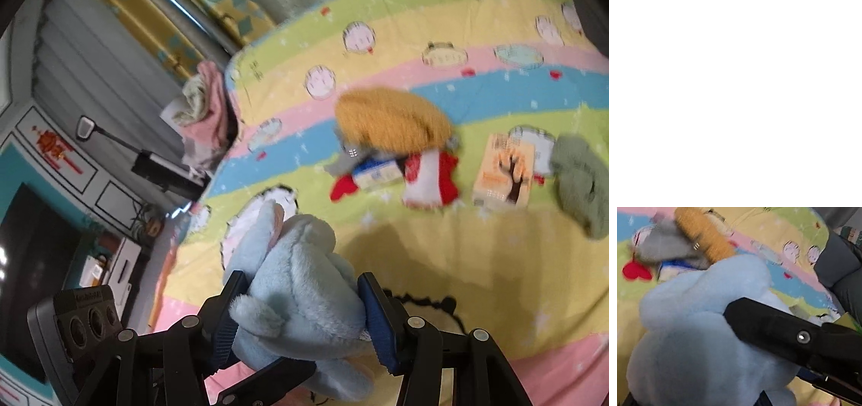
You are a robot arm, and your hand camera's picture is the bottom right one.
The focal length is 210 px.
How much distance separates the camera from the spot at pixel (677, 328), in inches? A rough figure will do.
About 4 in.
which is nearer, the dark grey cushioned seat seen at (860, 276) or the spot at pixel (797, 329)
The spot at pixel (797, 329).
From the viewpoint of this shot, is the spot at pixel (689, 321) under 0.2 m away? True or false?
True.
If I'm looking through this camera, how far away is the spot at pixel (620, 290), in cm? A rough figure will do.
About 20 cm.
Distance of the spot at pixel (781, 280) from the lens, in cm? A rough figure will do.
About 49 cm.
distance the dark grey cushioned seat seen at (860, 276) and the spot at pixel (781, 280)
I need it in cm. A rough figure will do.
About 61 cm.
